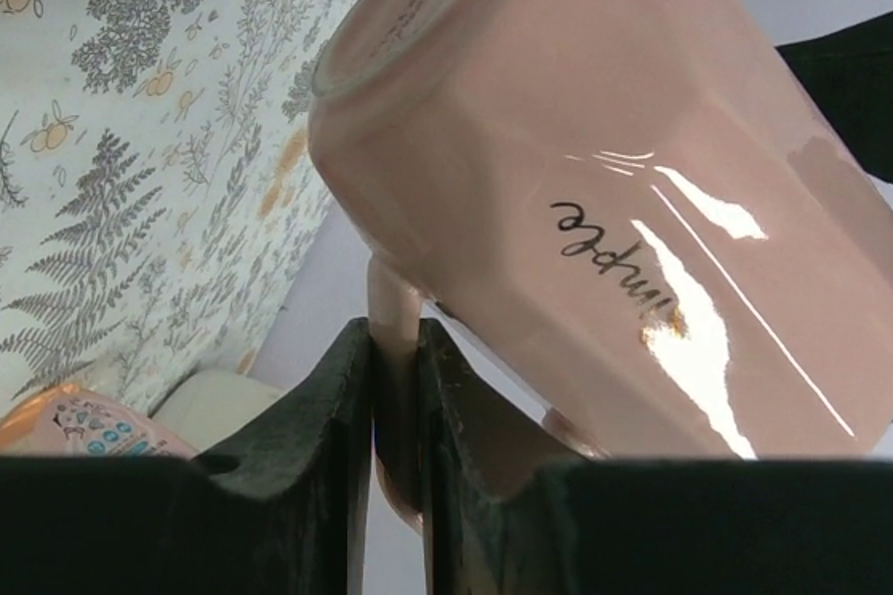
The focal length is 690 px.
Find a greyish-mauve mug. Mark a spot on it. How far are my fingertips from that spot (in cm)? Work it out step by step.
Where the fingertips would meet: pixel (391, 314), depth ≈ 14.9 cm
Greyish-mauve mug: pixel (584, 163), depth ≈ 10.0 cm
Ahead = object depth - fingertip depth = 10.0 - 14.9 = -4.9 cm
Right of the fingertips ≈ 2.8 cm
Down from the fingertips ≈ -2.8 cm
Distance = √(ahead² + right² + down²) = √((-4.9)² + 2.8² + (-2.8)²) = 6.3 cm
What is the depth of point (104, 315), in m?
0.362
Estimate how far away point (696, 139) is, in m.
0.102
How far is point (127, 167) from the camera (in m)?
0.307
